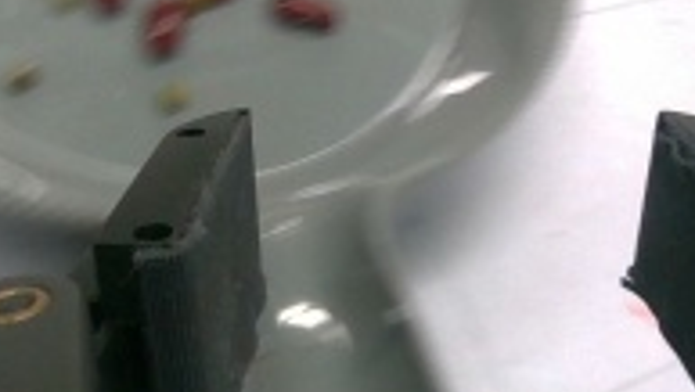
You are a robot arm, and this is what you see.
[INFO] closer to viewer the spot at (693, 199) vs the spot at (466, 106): The spot at (693, 199)
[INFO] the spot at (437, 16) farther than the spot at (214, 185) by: 10.9 centimeters
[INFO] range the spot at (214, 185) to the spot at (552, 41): 13.6 centimeters
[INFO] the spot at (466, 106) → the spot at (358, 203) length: 3.8 centimeters
